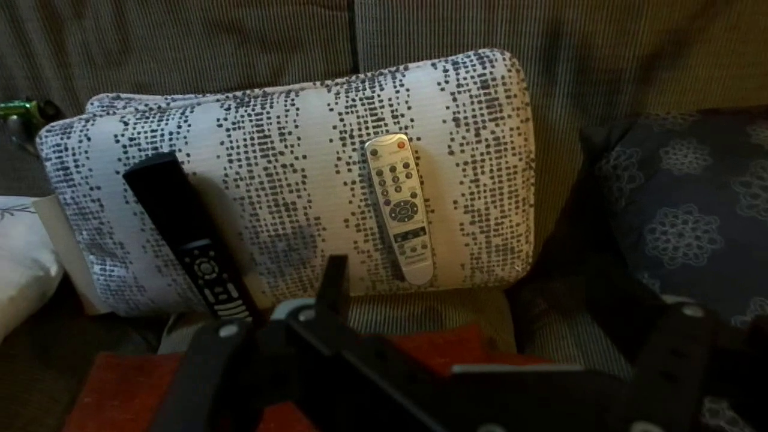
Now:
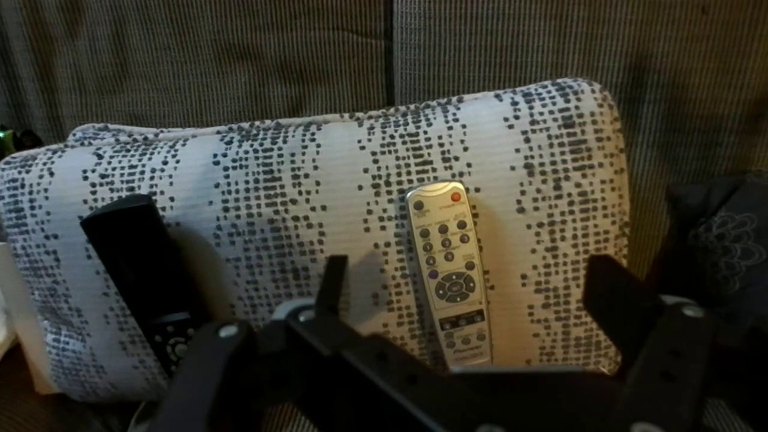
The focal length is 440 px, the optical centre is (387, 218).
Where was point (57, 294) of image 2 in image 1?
[103, 232]
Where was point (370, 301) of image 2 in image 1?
[343, 225]
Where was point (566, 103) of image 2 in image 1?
[483, 69]
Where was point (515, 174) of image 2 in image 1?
[446, 126]
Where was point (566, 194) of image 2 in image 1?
[484, 139]
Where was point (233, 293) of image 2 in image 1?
[241, 224]
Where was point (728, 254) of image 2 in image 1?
[619, 180]
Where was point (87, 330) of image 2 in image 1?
[129, 259]
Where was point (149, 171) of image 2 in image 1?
[167, 134]
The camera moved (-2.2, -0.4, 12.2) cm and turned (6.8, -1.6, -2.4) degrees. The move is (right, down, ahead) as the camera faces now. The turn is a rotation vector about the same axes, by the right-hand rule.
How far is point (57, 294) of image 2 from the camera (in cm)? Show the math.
Match in image 1: (103, 232)
Lens distortion: small
Corrected for the turn = (103, 232) rotated by (-6.8, 1.6, 2.4) degrees = (116, 272)
Disparity in x = 116 - 57 = 59 px
Pixels from centre = 116 - 387 = -271 px
Depth = (focal length * move right - pixels from centre * move ahead) / disparity = (440 * (-2.2) - (-271) * 12.2) / 59 = (-968 - (-3306.2)) / 59 = 2338.2 / 59 = 39.6 cm
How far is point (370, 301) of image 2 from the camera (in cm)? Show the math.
Match in image 1: (343, 225)
Lens distortion: small
Corrected for the turn = (343, 225) rotated by (-6.8, 1.6, 2.4) degrees = (354, 276)
Disparity in y = 276 - 301 = -25 px
Pixels from centre = 276 - 218 = 58 px
Depth = (focal length * move down - pixels from centre * move ahead) / disparity = (440 * (-0.4) - 58 * 12.2) / (-25) = (-176 - 707.6) / (-25) = -883.6 / (-25) = 35.3 cm
